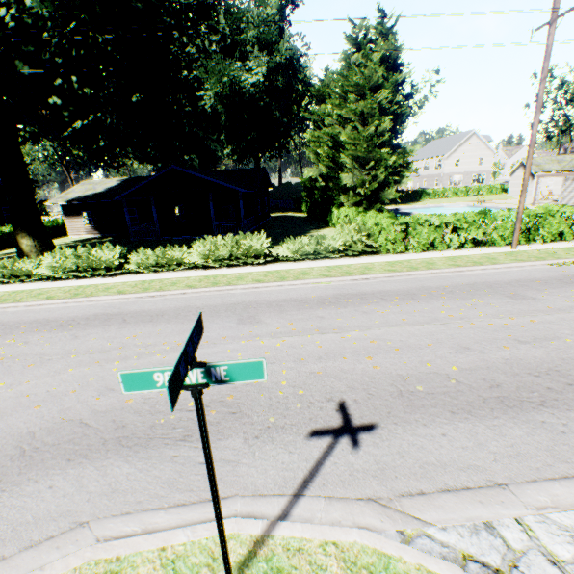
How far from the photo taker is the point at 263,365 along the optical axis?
6.94 feet

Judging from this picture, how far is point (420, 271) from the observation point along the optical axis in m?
12.2

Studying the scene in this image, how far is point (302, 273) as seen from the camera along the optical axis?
12.8 metres

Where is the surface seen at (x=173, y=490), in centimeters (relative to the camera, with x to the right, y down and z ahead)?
(-141, 255, 378)

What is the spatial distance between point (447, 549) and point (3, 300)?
50.0 feet

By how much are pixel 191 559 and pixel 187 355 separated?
2460 mm

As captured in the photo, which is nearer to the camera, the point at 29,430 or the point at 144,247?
the point at 29,430

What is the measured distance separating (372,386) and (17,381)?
7.20 metres

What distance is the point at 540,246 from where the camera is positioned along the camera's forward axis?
15.2m

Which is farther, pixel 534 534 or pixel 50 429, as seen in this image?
pixel 50 429

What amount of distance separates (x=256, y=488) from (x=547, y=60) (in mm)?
17822

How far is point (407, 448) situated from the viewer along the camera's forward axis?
4.21m

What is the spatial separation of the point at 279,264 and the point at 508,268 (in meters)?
9.34

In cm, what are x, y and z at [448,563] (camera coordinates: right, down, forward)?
(149, 256, 284)

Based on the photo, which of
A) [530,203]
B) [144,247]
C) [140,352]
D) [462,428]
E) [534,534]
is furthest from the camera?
[530,203]

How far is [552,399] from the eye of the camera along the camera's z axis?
4.99 m

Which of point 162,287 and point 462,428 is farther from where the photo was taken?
point 162,287

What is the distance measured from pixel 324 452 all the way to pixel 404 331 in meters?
4.23

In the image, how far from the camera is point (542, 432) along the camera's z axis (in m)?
4.34

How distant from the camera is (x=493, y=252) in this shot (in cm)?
1438

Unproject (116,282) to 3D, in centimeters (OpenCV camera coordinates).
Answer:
(-742, -18, 1320)

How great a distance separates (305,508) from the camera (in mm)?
3478

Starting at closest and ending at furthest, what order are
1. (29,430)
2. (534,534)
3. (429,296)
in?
(534,534)
(29,430)
(429,296)
